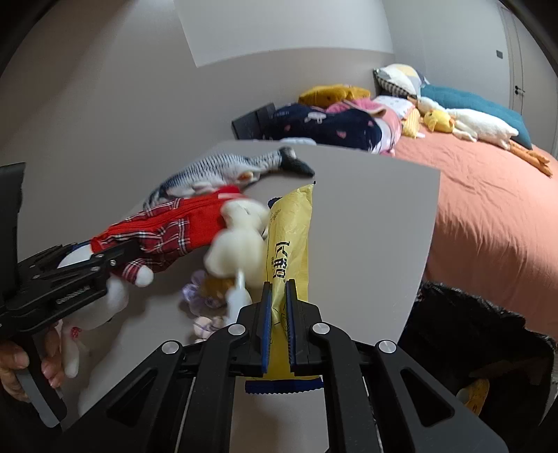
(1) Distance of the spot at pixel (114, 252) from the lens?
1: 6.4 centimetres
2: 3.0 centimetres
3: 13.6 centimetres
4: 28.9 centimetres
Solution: 3: 13.6 centimetres
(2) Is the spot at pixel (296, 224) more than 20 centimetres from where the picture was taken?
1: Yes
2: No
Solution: 2: No
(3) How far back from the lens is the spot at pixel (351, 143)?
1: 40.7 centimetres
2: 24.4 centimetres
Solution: 1: 40.7 centimetres
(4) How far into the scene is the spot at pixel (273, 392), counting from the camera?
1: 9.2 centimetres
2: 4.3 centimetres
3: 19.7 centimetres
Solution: 1: 9.2 centimetres
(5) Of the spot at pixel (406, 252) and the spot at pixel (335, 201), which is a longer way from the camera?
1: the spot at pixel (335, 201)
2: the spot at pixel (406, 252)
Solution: 1: the spot at pixel (335, 201)
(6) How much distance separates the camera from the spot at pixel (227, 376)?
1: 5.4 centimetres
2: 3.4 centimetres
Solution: 1: 5.4 centimetres
